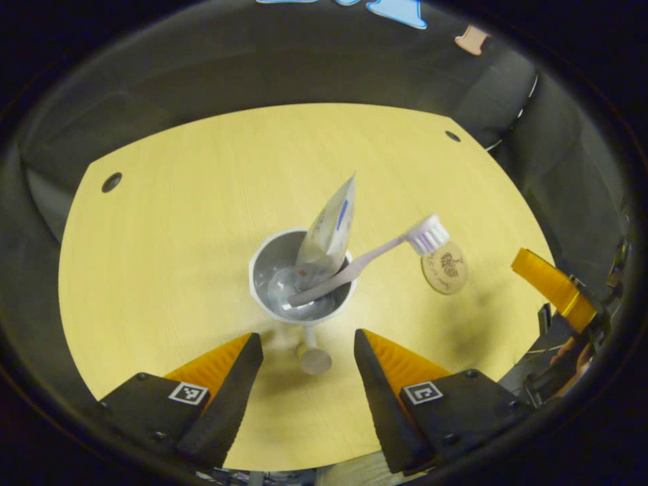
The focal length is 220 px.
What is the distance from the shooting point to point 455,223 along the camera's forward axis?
1.368ft

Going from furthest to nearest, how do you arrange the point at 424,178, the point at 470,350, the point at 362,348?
the point at 424,178 → the point at 470,350 → the point at 362,348

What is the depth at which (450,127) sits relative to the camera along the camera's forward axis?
643 millimetres

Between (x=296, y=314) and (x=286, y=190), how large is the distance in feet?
0.816

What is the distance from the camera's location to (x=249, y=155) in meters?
0.407

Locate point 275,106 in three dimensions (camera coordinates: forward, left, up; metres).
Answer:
(0.504, 0.135, 0.461)

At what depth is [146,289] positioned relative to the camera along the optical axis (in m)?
0.258

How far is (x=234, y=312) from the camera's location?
0.898 feet

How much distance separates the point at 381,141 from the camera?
0.491m

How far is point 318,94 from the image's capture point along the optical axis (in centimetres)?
47.5

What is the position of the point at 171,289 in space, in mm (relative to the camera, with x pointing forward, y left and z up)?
(269, 239, -83)

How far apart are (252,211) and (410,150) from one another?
45.0cm

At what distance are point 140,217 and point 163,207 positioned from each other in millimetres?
61

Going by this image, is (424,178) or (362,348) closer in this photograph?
(362,348)

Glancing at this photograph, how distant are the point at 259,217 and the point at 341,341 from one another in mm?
262

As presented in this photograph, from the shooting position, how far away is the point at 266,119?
47.4 centimetres

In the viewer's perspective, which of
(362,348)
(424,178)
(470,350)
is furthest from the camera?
(424,178)

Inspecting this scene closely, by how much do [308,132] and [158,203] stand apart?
15.47 inches

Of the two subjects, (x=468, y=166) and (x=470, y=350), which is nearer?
(x=470, y=350)

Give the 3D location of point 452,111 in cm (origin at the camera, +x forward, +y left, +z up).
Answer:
(61.2, -55.9, 63.1)

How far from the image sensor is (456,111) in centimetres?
61.7

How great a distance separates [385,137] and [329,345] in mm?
570

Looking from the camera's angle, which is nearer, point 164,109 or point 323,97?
point 164,109
